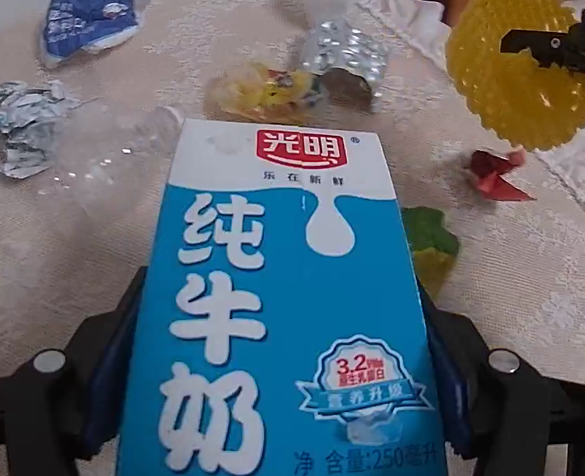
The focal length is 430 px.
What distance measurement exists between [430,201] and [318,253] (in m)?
0.21

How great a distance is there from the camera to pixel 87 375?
73 millimetres

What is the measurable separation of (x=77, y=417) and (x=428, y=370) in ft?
0.23

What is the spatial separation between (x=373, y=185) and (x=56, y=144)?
22.6 cm

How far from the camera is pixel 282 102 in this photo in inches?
10.90

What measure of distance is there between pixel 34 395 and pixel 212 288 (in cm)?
4.5

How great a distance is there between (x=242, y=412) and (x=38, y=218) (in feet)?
0.72

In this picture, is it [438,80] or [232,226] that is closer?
[232,226]

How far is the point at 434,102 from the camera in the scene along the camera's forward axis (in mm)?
335

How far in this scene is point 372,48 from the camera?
31.6 centimetres

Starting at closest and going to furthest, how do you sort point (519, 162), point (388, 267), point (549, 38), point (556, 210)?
point (388, 267), point (549, 38), point (519, 162), point (556, 210)

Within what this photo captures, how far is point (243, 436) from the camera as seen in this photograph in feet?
0.25

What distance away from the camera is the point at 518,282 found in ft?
0.88

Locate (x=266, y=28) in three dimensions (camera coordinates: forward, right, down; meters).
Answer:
(0.343, -0.022, -0.183)

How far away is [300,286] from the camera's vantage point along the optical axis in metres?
0.10

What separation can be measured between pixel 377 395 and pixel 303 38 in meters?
0.33

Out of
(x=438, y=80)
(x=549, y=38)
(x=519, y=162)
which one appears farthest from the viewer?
(x=438, y=80)

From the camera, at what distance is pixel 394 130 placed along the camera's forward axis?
312 mm

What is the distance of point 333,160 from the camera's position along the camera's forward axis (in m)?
0.12

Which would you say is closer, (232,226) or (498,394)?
(498,394)

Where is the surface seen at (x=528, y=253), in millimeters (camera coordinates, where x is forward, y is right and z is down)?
(281, 173, 17)

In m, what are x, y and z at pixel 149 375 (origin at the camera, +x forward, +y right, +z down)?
(0.080, -0.028, 0.029)
